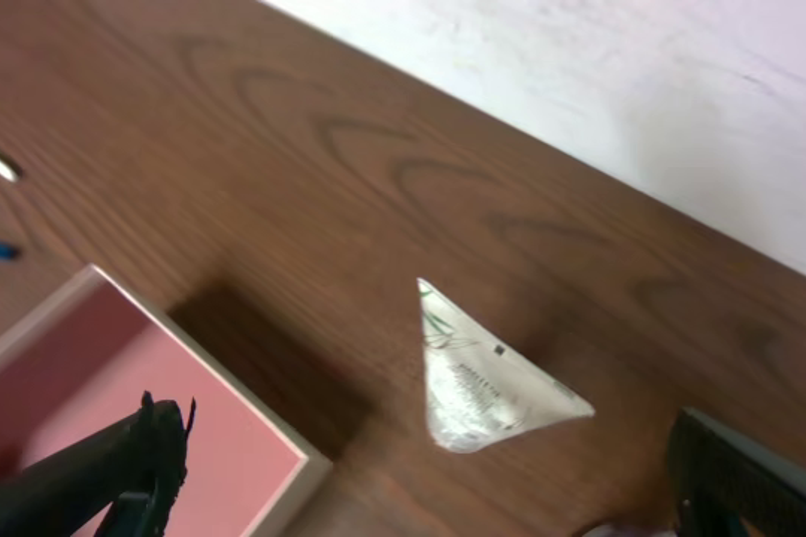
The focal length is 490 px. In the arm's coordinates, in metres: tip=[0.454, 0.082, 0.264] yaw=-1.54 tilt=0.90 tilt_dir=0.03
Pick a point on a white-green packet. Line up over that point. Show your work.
White-green packet: pixel (496, 397)
Where the gripper would land: (420, 493)
Gap right in the picture ≈ 0.030 m
Gap up in the picture ≈ 0.031 m
Picture right, in the arm's axes = (cos(yaw), sin(yaw)) = (cos(-1.54), sin(-1.54)) = (0.031, -1.000)
Picture up, in the arm's axes = (-sin(yaw), cos(yaw)) = (1.000, 0.031)
Move = gap right × picture right + gap up × picture up = 0.030 × (0.031, -1.000) + 0.031 × (1.000, 0.031) = (0.032, -0.029) m
Goal = tip + move = (0.454, 0.082) + (0.032, -0.029) = (0.486, 0.053) m
Length of the move = √(0.032² + (-0.029)²) = 0.043 m
Lined up to begin with (within 0.02 m)? 0.043 ≥ 0.02, so no
